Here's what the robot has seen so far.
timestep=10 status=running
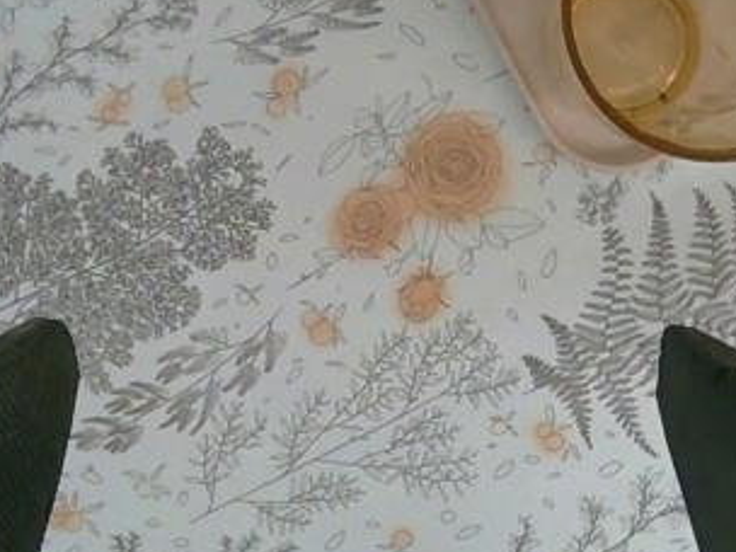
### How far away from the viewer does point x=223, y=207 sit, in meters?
0.405 metres

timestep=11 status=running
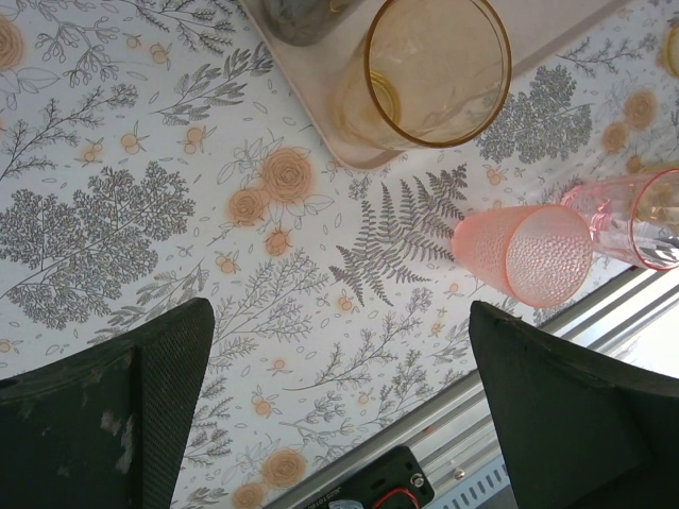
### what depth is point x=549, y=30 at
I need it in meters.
0.380 metres

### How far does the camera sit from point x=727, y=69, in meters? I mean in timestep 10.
0.358 metres

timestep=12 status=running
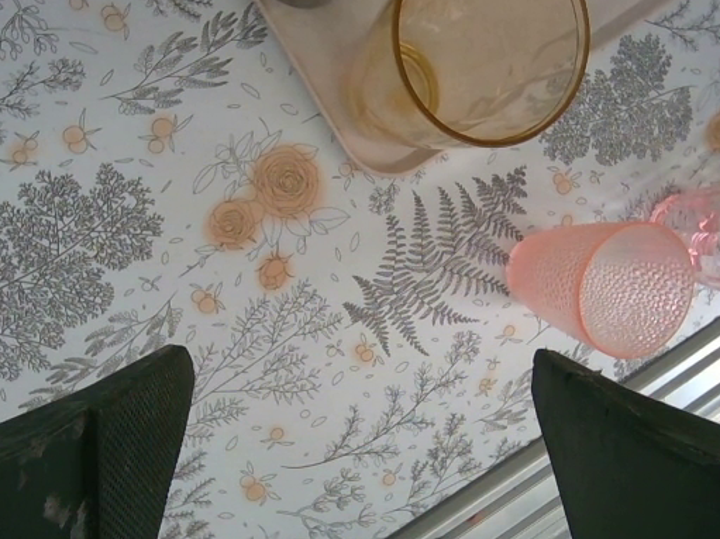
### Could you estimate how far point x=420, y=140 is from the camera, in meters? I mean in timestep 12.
0.255 metres

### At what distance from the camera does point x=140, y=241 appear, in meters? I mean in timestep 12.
0.324 metres

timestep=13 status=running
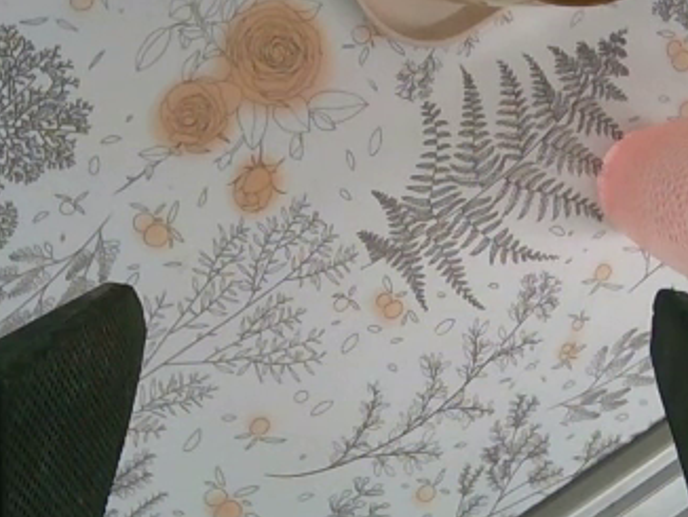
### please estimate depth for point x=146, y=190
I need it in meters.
0.344 metres

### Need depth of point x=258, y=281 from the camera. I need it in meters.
0.363 metres

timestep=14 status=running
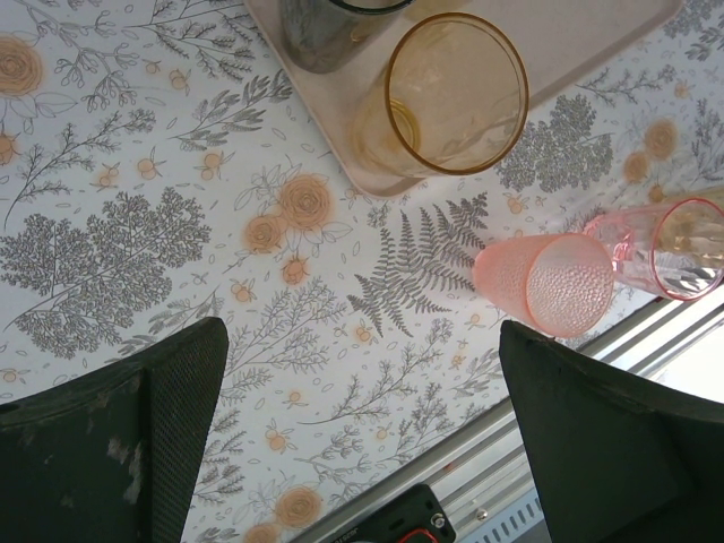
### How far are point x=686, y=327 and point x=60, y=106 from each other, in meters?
0.621 metres

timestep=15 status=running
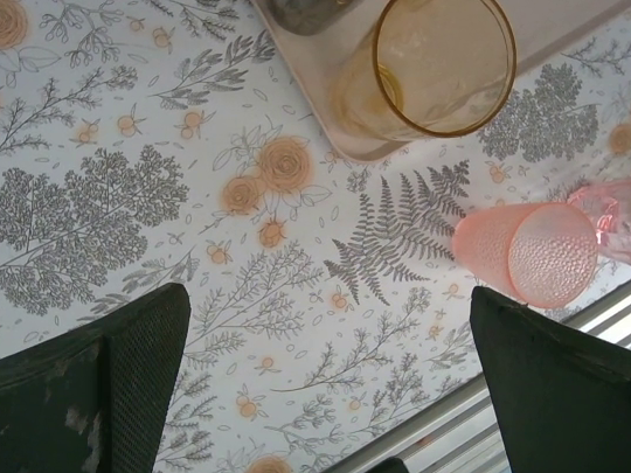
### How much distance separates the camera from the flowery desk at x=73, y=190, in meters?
0.336 metres

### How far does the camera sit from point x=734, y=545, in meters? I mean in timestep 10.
0.119 metres

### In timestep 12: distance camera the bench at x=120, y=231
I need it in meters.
0.321 metres

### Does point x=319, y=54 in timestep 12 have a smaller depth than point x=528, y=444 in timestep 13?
yep

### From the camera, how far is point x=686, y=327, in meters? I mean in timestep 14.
0.481 metres

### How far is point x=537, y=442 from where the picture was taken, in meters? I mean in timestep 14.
0.115 metres

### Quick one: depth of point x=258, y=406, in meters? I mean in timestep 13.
0.375 metres

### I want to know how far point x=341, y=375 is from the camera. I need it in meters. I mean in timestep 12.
0.367 metres

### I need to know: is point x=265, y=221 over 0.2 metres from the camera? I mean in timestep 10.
yep

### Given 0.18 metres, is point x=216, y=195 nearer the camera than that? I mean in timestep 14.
nope

